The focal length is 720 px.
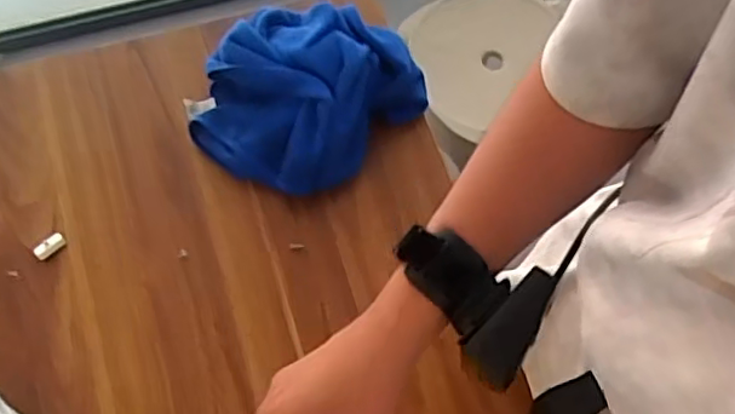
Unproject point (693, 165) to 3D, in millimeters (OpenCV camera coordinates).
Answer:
(154, -20, 341)

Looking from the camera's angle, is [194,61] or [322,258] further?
[194,61]

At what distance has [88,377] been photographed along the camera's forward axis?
582 millimetres

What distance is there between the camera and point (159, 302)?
2.015 ft

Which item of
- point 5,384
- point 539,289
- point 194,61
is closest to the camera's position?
point 539,289

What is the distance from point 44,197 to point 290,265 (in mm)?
230

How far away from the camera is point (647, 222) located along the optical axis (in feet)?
1.129

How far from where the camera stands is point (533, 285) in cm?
41.1

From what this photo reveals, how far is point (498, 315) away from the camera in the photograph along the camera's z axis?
40.2 centimetres

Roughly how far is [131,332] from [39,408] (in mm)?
89

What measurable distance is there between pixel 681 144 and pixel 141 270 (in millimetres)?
454

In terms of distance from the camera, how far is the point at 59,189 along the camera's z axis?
2.135 ft

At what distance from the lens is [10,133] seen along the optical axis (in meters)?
0.671

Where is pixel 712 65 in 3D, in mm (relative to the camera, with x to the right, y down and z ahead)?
(146, -59, 306)

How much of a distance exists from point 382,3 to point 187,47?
3.548 ft

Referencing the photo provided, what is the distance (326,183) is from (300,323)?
12.7cm

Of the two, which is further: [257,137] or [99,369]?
[257,137]

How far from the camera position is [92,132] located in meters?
0.677

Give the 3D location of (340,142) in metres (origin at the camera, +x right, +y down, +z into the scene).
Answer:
(-0.024, -0.056, 0.635)

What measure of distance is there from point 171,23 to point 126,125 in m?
1.040

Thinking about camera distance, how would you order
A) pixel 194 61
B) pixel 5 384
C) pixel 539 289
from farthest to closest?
pixel 194 61
pixel 5 384
pixel 539 289

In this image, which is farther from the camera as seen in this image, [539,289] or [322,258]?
[322,258]

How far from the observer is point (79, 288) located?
0.612m
